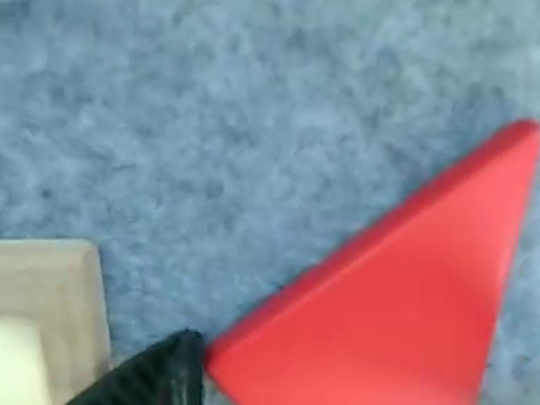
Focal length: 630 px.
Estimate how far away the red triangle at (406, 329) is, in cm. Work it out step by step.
True size ≈ 3.7 cm
Edges: (274, 296), (487, 350)
Size in the image = √((487 − 274)² + (350 − 296)²) = 220 px
Depth = focal length × true size ÷ size in the image = 630 × 3.7 ÷ 220 = 10.6 cm
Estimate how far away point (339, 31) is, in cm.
10.1
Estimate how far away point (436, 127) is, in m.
0.105
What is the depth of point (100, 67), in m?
0.104
